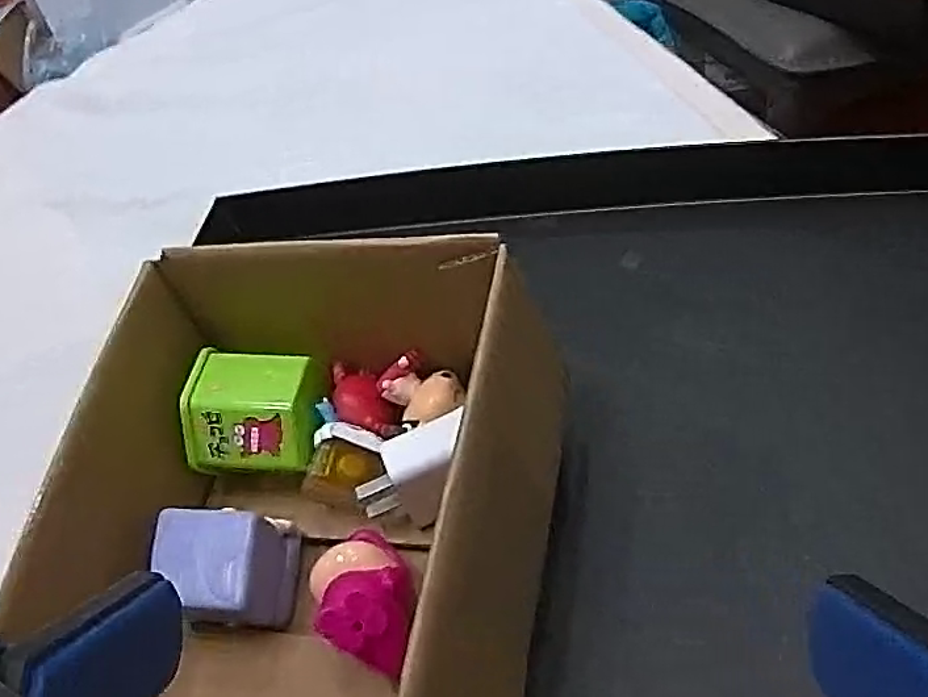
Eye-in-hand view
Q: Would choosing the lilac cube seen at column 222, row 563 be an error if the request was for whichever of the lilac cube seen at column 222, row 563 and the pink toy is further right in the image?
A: yes
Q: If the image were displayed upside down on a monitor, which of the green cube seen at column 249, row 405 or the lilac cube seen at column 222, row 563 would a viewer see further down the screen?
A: the green cube
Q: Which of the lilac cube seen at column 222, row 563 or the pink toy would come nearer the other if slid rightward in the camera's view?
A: the lilac cube
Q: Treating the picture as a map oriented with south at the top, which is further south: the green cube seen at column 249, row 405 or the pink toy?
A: the green cube
